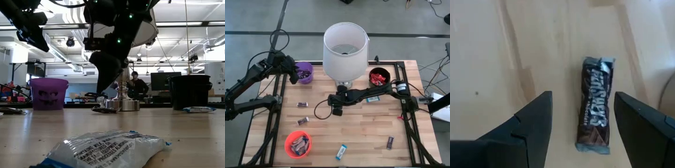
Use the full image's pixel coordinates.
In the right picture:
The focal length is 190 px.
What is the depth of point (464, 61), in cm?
14.8
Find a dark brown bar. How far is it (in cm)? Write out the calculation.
Pixel: (596, 104)
Endpoints: (592, 151), (597, 58)
Size in the image = sqrt((597 - 592)**2 + (151 - 58)**2) = 93 px
True size ~ 7.8 cm
Distance = focal length * true size / size in the image = 190 * 7.8 / 93 = 15.9 cm
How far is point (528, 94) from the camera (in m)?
0.16
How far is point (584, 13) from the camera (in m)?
0.18
